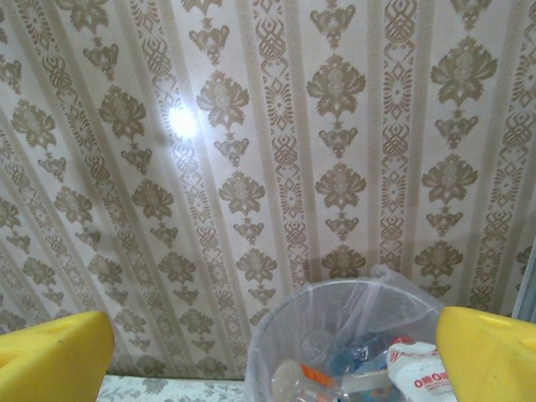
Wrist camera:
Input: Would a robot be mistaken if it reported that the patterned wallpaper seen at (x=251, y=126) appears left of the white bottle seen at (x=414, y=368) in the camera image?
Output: No.
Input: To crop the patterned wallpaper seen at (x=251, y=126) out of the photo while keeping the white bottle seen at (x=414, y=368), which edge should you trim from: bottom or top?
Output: Top.
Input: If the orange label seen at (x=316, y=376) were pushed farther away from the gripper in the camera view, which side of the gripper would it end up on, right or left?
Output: Right.
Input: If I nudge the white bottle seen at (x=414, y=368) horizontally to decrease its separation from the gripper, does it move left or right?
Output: Left.
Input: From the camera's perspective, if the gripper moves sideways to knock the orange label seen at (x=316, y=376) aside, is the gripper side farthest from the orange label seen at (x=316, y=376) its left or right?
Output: Left.
